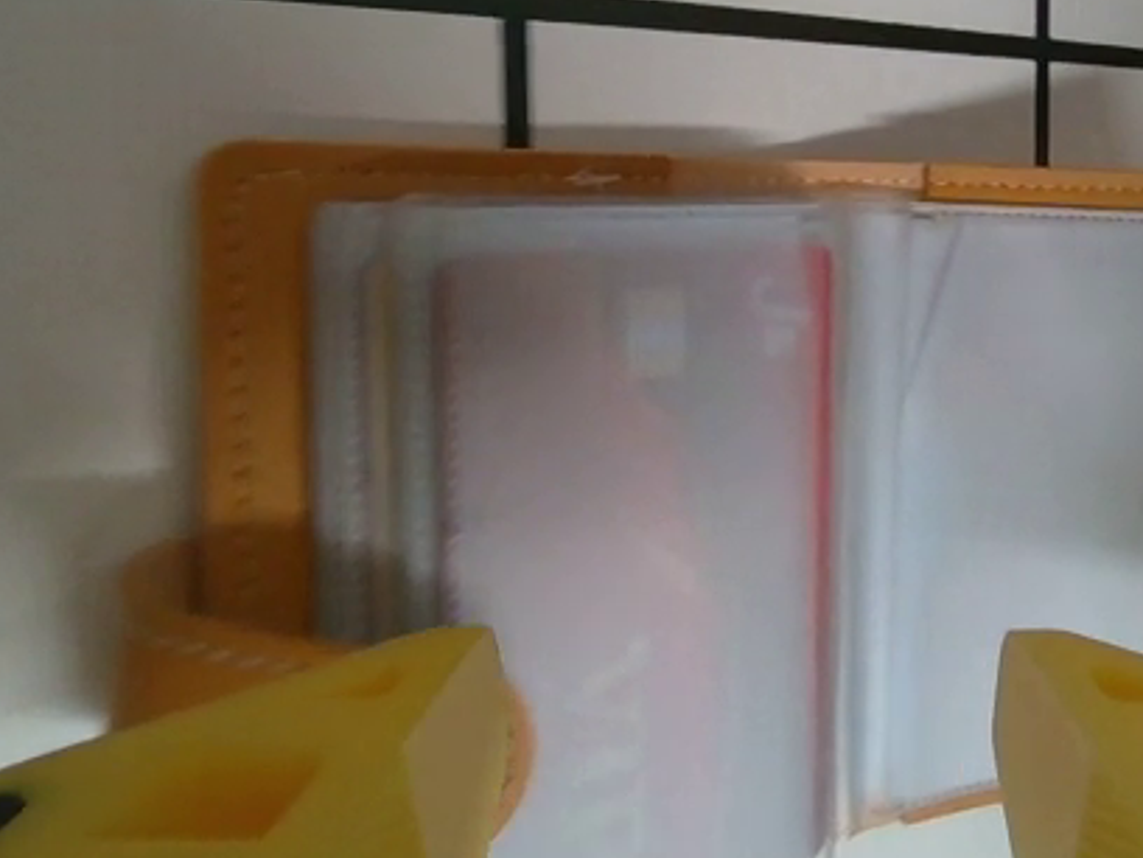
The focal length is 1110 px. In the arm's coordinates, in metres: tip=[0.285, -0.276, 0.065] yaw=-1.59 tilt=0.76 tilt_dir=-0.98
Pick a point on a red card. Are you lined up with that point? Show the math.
Red card: pixel (684, 497)
Going straight down, the gripper lands at: (526, 561)
Gap right in the image ≈ 0.021 m
Gap up in the image ≈ 0.004 m
Image right, in the arm's axes = (cos(yaw), sin(yaw)) = (cos(-1.59), sin(-1.59)) = (-0.019, -1.000)
Image up, in the arm's axes = (-sin(yaw), cos(yaw)) = (1.000, -0.019)
Move = gap right * image right + gap up * image up = 0.021 * (-0.019, -1.000) + 0.004 * (1.000, -0.019) = (0.004, -0.021) m
Target = tip + move = (0.285, -0.276) + (0.004, -0.021) = (0.289, -0.297) m
Distance to move = sqrt(0.004^2 + (-0.021)^2) = 0.021 m
Lined up (within 0.02 m)? 0.021 >= 0.02, so no
